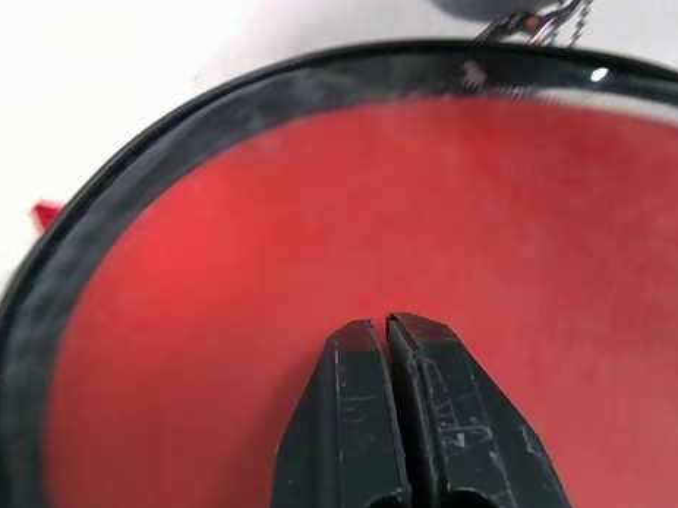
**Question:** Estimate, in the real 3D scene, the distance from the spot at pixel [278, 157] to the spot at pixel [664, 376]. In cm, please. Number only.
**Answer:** 9.6

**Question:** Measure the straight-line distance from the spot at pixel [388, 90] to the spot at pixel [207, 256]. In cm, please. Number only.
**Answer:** 7.0

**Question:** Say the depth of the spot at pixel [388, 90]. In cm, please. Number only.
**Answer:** 15.9

